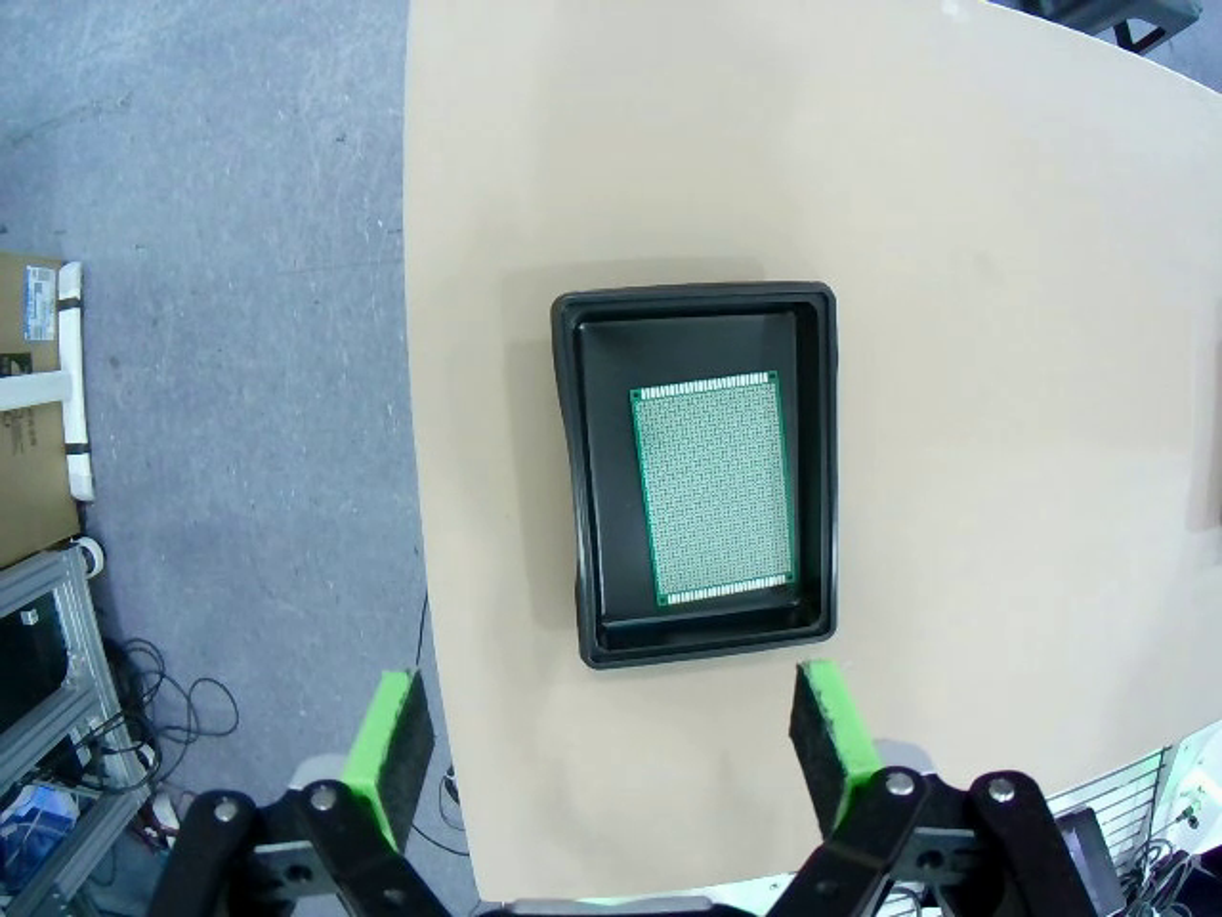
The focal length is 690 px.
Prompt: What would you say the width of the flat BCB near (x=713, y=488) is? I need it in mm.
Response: 78 mm

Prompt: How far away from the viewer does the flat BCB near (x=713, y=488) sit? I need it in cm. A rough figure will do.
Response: 36 cm

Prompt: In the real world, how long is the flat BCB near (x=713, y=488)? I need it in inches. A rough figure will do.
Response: 5 in

